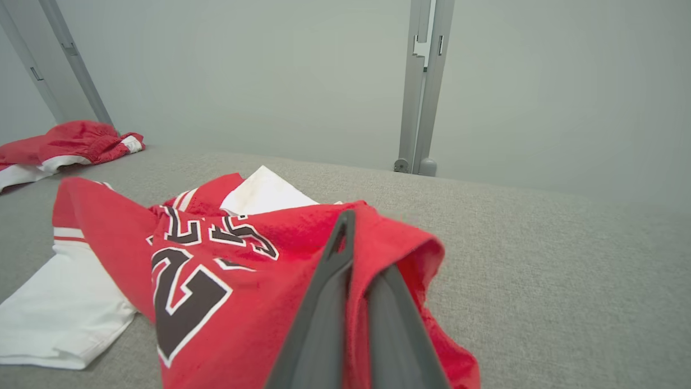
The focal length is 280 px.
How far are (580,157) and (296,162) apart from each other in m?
0.529

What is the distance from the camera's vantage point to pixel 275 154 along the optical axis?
2.355 feet

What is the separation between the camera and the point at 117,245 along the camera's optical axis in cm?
19.2

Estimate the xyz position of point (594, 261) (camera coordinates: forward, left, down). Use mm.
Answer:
(230, -215, 58)

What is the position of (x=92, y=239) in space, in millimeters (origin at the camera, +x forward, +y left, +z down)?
(201, 190, 34)

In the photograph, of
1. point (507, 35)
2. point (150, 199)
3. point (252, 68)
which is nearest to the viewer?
point (150, 199)

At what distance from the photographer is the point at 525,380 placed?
0.157 m

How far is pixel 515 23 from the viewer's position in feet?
1.445

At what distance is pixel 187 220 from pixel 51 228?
7.46 inches

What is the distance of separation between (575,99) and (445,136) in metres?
0.223

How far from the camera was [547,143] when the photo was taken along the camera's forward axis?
1.691ft

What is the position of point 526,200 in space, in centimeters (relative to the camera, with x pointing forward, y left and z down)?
(30.4, -20.2, 0.6)

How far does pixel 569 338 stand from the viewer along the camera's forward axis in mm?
175

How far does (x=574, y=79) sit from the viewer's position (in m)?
0.453

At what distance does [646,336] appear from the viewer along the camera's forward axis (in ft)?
0.573

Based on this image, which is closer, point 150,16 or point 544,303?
point 544,303

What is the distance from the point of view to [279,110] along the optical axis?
0.650 metres

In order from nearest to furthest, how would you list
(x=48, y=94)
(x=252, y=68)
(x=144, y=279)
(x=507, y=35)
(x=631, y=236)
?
1. (x=144, y=279)
2. (x=631, y=236)
3. (x=507, y=35)
4. (x=252, y=68)
5. (x=48, y=94)

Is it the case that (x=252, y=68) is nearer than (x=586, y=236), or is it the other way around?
(x=586, y=236)

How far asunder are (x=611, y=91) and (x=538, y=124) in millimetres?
115

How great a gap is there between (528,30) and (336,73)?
343mm

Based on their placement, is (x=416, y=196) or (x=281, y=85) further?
(x=281, y=85)

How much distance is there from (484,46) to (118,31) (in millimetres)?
842
